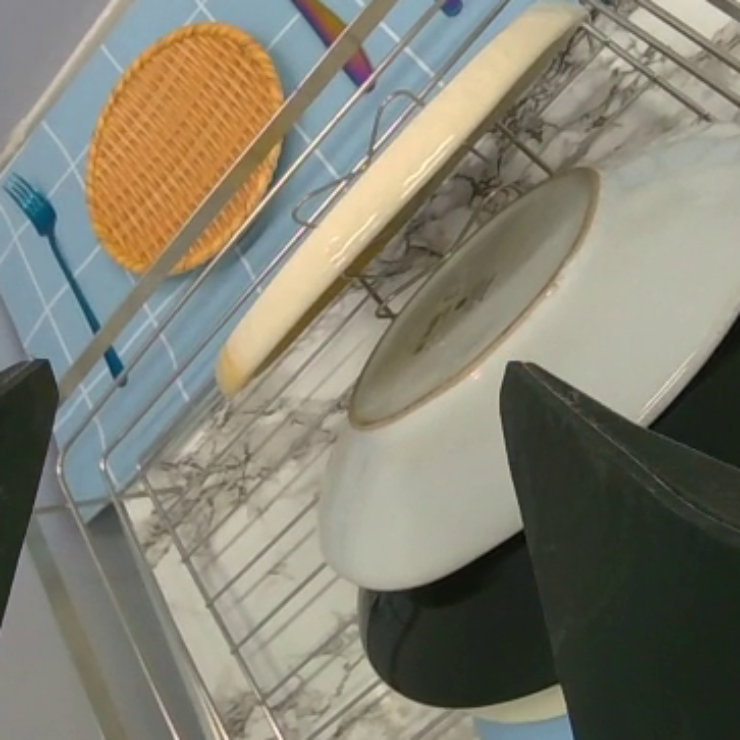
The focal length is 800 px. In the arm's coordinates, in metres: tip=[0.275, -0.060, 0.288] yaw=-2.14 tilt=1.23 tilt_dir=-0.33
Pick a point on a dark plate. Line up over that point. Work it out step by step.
Dark plate: pixel (459, 641)
Where the gripper would land: (484, 424)
Gap right in the image ≈ -0.012 m
Gap up in the image ≈ -0.059 m
Image right, in the arm's axes = (cos(yaw), sin(yaw)) = (cos(-2.14), sin(-2.14)) = (-0.539, -0.842)
Image up, in the arm's axes = (-sin(yaw), cos(yaw)) = (0.842, -0.539)
Move = gap right × image right + gap up × image up = -0.012 × (-0.539, -0.842) + (-0.059) × (0.842, -0.539) = (-0.043, 0.042) m
New position = tip + move = (0.275, -0.060) + (-0.043, 0.042) = (0.232, -0.018) m
Length of the move = √((-0.043)² + 0.042²) = 0.060 m
Lined up to begin with (within 0.02 m)? 0.060 ≥ 0.02, so no
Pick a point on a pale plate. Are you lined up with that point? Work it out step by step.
Pale plate: pixel (614, 278)
Where the gripper would land: (484, 424)
Gap right in the image ≈ 0.038 m
Gap up in the image ≈ 0.040 m
Image right, in the arm's axes = (cos(yaw), sin(yaw)) = (cos(-2.14), sin(-2.14)) = (-0.539, -0.842)
Image up, in the arm's axes = (-sin(yaw), cos(yaw)) = (0.842, -0.539)
Move = gap right × image right + gap up × image up = 0.038 × (-0.539, -0.842) + 0.040 × (0.842, -0.539) = (0.013, -0.054) m
New position = tip + move = (0.275, -0.060) + (0.013, -0.054) = (0.288, -0.114) m
Length of the move = √(0.013² + (-0.054)²) = 0.056 m
Lined up (within 0.02 m)? 0.056 ≥ 0.02, so no
